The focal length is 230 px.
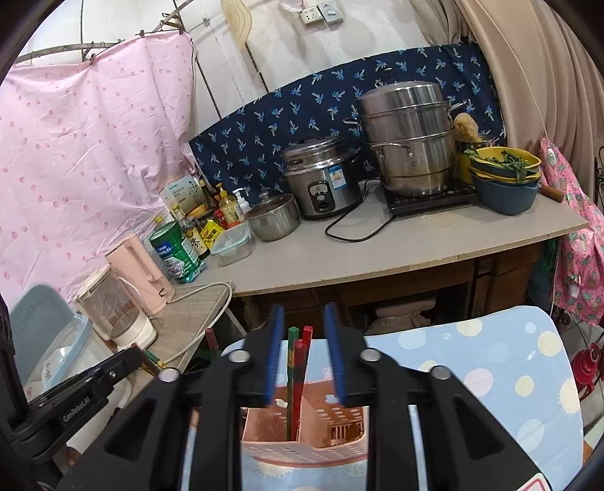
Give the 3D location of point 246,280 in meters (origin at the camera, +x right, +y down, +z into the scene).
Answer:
(-0.160, 0.074, 0.640)

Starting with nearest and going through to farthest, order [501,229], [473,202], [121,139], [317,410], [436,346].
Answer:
[317,410], [436,346], [501,229], [473,202], [121,139]

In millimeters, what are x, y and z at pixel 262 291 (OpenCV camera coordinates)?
(-104, 96, 581)

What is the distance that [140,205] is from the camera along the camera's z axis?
0.750m

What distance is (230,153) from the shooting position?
1.016 meters

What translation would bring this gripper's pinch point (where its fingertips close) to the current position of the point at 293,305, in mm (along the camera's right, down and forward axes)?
(-34, 133, 626)

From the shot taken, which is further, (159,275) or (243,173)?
(243,173)

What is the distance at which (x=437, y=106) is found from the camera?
0.440 meters

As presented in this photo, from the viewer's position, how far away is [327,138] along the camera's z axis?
70.3 centimetres

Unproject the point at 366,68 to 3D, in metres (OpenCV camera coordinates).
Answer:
(0.246, -0.723, 0.674)

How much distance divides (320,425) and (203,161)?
120.2cm

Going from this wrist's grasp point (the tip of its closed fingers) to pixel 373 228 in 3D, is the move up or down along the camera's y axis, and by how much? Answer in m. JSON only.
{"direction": "up", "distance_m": 0.108}

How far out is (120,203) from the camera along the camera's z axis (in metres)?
0.639

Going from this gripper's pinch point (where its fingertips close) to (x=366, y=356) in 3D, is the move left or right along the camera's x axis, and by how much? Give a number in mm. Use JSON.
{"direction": "right", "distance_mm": 21}

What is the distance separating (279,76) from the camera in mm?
848

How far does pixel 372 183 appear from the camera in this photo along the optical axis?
961 mm

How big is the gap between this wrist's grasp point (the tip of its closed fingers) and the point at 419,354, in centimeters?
28.6

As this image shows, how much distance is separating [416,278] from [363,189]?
48.6 centimetres

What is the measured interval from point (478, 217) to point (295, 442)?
63.5 centimetres

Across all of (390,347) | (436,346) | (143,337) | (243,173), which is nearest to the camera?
(436,346)

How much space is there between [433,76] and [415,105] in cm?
46.7

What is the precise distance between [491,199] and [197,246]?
1022 mm

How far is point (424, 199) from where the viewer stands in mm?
583

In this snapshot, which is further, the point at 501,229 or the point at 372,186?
the point at 372,186

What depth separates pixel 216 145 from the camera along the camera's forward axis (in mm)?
998

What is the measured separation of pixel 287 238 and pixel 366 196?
0.353 m

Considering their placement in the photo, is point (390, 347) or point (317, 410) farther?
point (390, 347)
